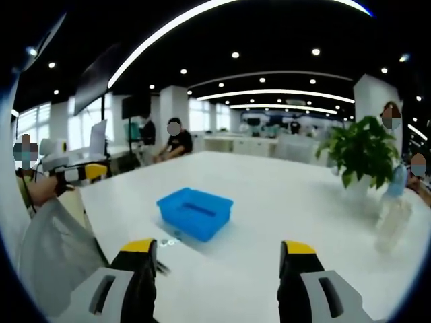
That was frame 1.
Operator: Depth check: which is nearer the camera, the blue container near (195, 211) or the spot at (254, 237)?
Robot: The spot at (254, 237).
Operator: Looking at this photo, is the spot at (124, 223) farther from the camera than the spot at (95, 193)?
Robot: No.
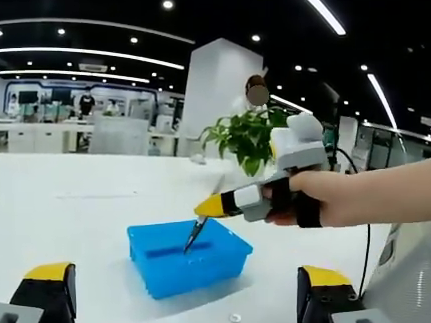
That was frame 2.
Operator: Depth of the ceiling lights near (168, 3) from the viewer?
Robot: 2.343 m.
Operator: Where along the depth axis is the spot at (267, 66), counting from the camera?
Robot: 4.031 m.
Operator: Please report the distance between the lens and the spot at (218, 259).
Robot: 0.265 m.
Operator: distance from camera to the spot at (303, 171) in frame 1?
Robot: 0.762 m.
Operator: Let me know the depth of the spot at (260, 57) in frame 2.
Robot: 3.577 m.
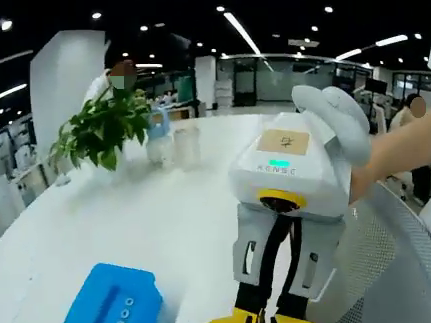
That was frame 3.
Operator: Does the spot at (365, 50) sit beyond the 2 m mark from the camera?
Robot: Yes.
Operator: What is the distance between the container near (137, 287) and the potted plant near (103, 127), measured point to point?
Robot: 0.477 m.
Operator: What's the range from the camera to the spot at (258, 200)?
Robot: 0.111 m.
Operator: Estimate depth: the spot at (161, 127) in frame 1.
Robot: 3.882 m.
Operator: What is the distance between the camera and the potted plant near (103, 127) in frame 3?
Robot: 0.575 m.
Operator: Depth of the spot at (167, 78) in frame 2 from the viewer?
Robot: 4.897 m.
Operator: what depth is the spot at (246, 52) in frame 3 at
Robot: 5.411 m.
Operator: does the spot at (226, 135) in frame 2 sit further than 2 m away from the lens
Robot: No.
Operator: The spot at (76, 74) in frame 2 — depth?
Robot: 3.973 m.
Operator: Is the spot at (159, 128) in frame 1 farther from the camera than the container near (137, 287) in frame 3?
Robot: Yes.
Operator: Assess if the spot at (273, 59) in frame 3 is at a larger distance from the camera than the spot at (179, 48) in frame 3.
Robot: Yes.
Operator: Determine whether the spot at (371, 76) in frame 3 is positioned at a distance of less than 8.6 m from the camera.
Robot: Yes.
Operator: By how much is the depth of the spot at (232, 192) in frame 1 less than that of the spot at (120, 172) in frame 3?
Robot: 0.245 m.
